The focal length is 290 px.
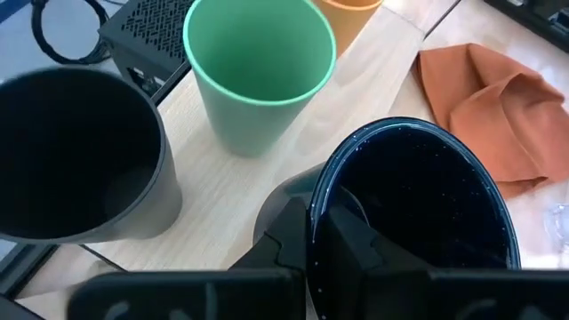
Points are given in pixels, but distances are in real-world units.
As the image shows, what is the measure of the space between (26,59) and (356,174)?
4.473ft

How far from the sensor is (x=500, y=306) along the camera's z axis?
37 millimetres

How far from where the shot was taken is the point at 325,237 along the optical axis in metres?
0.086

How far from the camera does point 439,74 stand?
400 mm

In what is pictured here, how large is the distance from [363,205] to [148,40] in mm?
637

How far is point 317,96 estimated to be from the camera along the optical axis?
30.1 centimetres

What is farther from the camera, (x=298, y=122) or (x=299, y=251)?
(x=298, y=122)

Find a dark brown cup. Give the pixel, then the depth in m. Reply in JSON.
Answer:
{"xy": [76, 156], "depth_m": 0.161}

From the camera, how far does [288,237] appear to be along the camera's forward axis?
0.073m

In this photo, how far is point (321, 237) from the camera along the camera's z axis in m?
0.088

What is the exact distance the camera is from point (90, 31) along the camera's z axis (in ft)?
3.685

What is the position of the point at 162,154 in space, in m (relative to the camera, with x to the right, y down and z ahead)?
(-0.051, -0.003, 0.118)

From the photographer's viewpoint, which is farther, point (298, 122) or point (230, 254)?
point (298, 122)

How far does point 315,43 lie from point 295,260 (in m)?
0.155

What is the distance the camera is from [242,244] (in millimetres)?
238

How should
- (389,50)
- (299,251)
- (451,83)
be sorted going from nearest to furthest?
(299,251)
(389,50)
(451,83)

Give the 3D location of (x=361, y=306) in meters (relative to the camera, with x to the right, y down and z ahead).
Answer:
(0.016, 0.031, 0.061)

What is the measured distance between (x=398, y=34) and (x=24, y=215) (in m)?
0.390
